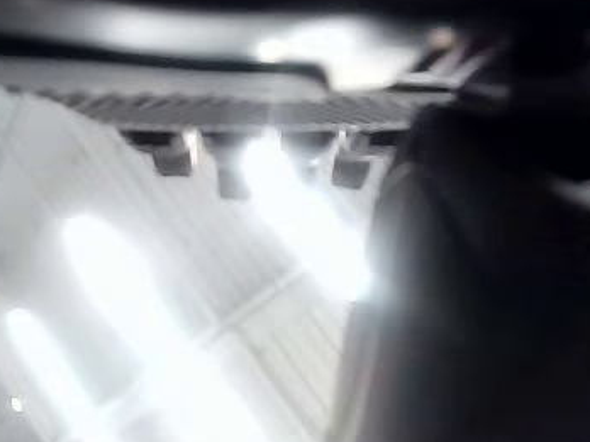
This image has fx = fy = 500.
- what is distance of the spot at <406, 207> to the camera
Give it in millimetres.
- Maybe 62 mm.
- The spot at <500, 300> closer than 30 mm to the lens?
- no
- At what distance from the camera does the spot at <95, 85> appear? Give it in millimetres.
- I'd say 63 mm.
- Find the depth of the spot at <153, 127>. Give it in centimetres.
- The camera is 8.3 cm from the spot at <153, 127>.
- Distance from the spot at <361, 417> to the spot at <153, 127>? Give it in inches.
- ~2.2 in
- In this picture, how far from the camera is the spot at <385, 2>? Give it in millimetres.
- Around 52 mm.
